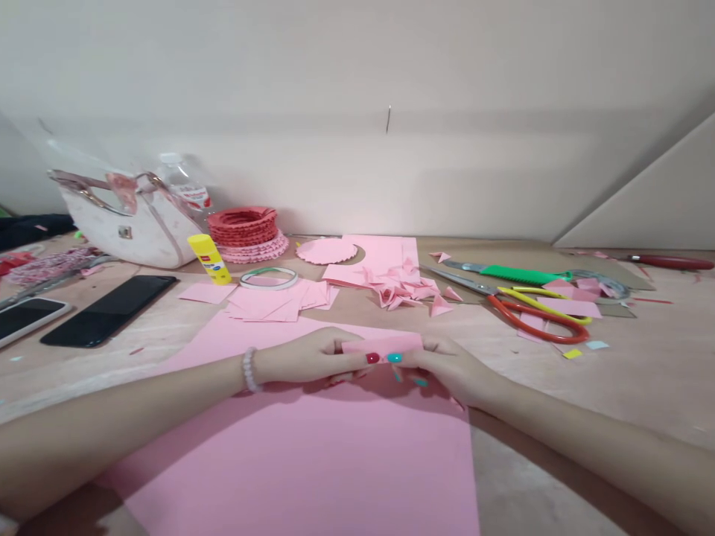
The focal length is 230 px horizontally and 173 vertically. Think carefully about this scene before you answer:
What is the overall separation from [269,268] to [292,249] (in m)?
0.09

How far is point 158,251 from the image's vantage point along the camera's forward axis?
372 millimetres

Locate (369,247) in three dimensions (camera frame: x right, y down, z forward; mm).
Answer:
(24, -58, 494)

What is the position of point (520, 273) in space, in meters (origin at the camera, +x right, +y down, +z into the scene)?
(0.260, 0.012, 0.403)

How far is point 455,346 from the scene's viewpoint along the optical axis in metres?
0.23

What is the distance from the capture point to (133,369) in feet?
0.79

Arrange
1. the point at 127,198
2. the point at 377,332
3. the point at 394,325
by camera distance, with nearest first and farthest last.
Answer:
the point at 377,332 < the point at 394,325 < the point at 127,198

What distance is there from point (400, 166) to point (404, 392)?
468 mm

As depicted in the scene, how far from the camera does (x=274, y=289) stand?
369 mm

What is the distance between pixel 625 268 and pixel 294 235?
0.65 meters

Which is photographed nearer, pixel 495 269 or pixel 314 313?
pixel 314 313

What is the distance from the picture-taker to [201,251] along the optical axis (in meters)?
0.32

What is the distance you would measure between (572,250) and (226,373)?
2.206 feet

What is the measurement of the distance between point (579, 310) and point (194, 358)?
510 mm

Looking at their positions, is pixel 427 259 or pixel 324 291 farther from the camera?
pixel 427 259

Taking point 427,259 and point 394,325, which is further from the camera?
point 427,259

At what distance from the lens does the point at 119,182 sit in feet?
1.17

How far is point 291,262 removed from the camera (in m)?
0.44

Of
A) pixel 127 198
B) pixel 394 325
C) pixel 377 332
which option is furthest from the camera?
pixel 127 198

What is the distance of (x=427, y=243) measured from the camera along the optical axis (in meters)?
0.51

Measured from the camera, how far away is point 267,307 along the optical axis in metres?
0.33

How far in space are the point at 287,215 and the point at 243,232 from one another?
0.14 metres

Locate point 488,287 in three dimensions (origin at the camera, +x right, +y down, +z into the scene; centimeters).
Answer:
(20.3, 4.0, 38.6)
